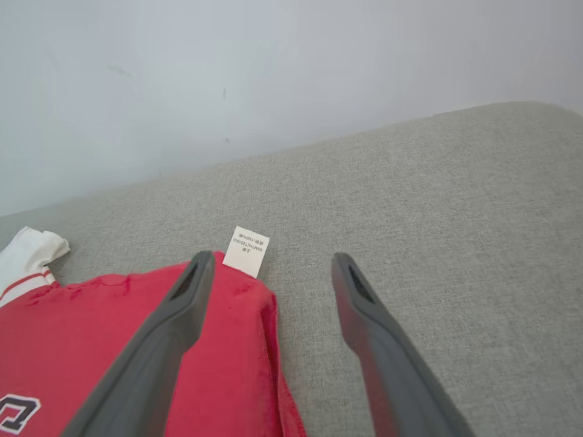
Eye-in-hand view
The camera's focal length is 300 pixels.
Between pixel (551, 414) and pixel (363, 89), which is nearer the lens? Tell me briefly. Pixel (363, 89) and pixel (551, 414) differ in depth, and the closer of them is pixel (551, 414).
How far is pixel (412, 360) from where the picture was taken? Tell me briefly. Measured from the camera, pixel (412, 360) is 6.8 cm away.
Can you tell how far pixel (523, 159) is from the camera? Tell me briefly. The estimated depth of pixel (523, 159) from the camera is 27.5 cm.
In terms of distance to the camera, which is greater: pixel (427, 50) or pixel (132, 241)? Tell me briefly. Seen from the camera, of pixel (427, 50) and pixel (132, 241) the further one is pixel (427, 50).
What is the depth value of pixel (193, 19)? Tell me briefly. The camera is separated from pixel (193, 19) by 44.9 cm.
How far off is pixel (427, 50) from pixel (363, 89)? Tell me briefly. Pixel (427, 50) lies at a distance from pixel (363, 89) of about 11.6 cm.
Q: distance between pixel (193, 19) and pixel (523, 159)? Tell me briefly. The distance separating pixel (193, 19) and pixel (523, 159) is roughly 47.6 cm.
